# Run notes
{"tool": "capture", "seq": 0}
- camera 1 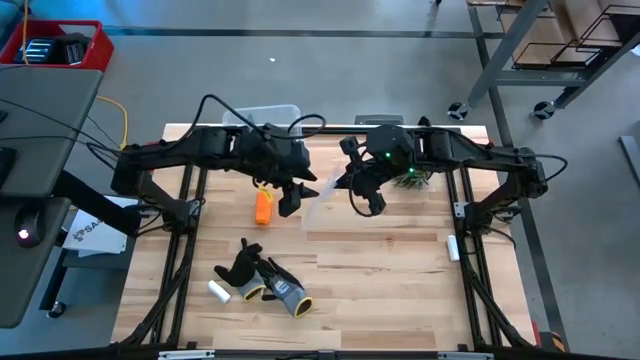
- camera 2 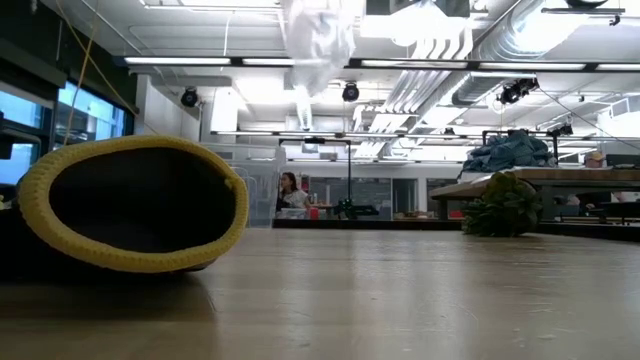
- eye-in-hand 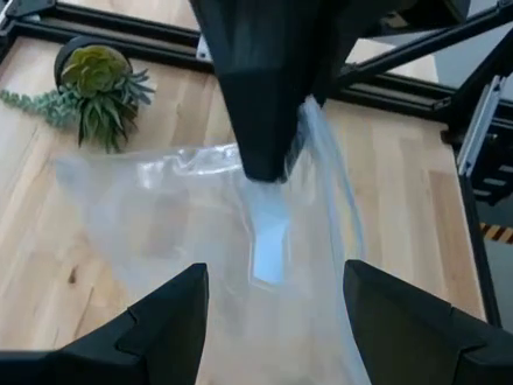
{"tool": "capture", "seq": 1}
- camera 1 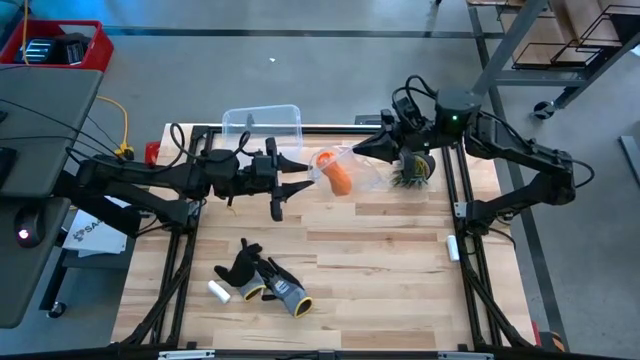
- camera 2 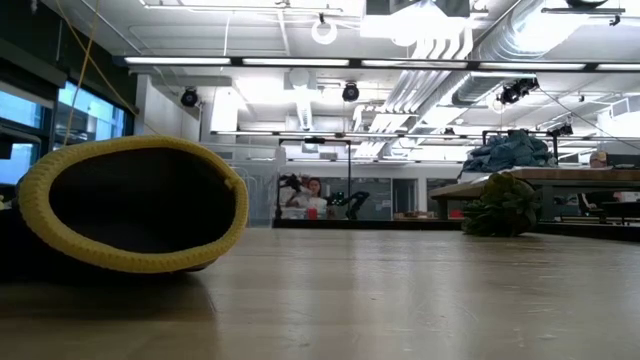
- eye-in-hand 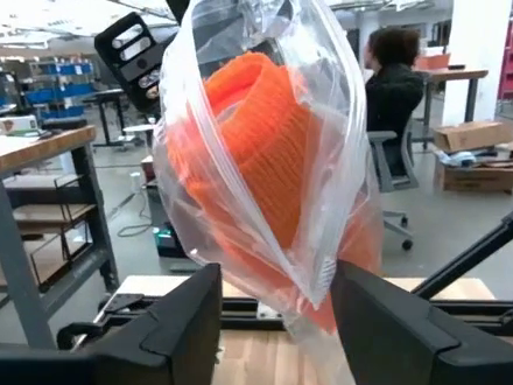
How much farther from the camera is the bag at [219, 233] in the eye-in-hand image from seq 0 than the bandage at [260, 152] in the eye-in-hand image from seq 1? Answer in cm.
37

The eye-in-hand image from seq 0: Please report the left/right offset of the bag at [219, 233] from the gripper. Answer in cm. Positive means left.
+4

